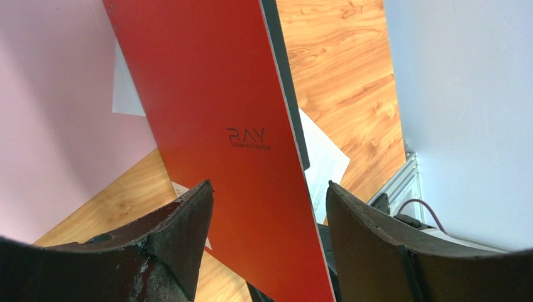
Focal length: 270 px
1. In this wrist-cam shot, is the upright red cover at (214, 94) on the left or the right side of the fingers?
Left
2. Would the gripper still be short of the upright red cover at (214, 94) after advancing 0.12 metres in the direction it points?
No
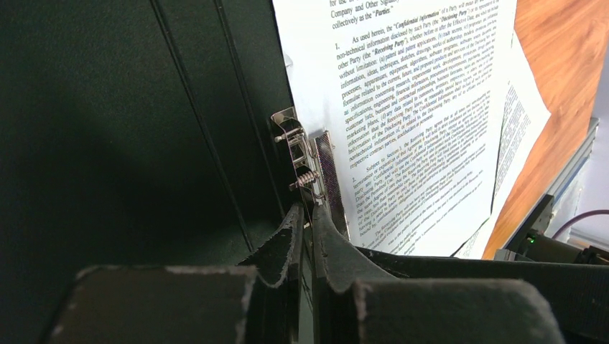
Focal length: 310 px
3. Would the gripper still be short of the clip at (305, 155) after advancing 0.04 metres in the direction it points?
No
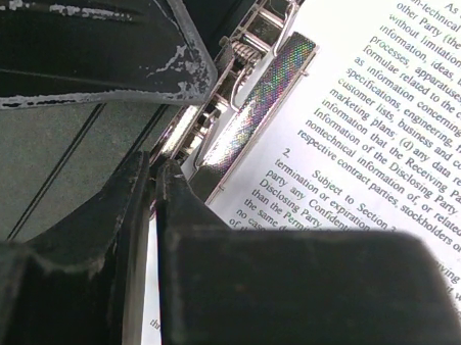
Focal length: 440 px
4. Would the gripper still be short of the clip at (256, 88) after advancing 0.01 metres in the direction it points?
Yes
